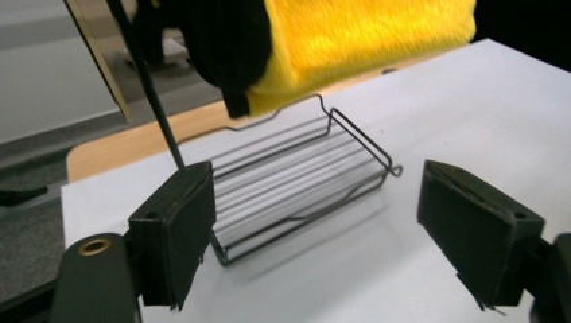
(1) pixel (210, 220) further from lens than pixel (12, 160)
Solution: no
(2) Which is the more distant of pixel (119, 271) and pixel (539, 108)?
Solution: pixel (539, 108)
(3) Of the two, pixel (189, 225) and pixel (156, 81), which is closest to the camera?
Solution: pixel (189, 225)
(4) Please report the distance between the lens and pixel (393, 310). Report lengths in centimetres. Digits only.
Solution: 24.7
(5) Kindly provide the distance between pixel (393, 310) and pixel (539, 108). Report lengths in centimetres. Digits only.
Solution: 41.9
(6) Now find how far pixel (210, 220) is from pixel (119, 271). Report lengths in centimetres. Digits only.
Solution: 3.3
